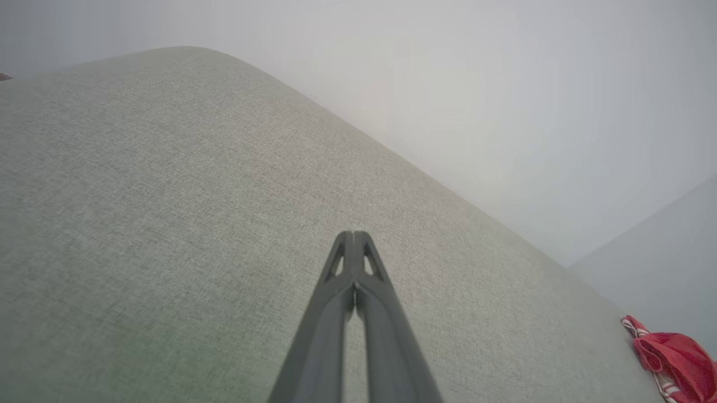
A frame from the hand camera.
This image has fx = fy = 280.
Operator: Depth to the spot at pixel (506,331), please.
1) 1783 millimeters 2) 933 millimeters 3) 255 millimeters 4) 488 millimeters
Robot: 3
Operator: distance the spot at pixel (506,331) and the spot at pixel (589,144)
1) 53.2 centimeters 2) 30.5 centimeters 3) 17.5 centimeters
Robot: 1
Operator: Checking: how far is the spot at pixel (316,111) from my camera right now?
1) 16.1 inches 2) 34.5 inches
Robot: 1
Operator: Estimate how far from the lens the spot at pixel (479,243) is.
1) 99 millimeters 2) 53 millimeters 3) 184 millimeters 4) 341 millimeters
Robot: 4
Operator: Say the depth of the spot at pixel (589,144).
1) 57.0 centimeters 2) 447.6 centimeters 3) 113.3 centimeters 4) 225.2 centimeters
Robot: 1
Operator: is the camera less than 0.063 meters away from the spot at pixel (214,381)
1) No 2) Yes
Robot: 1
